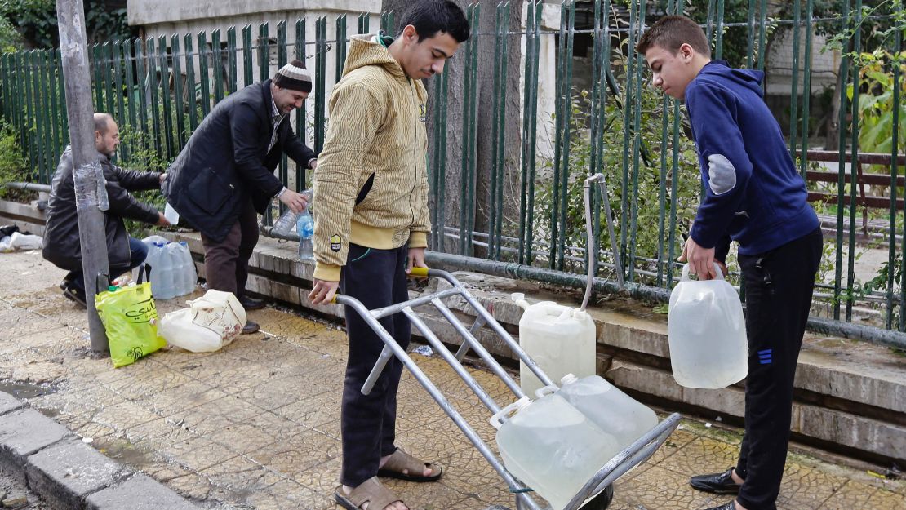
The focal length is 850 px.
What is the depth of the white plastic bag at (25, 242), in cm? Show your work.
Edge pixels: (9, 241), (42, 242)
Actual size ≈ 36.0 cm
Apparent size = sqrt((42 - 9)^2 + (242 - 241)^2) = 33 px
Distance from the camera = focal length * actual size / apparent size = 850 * 36.0 / 33 = 927.3 cm
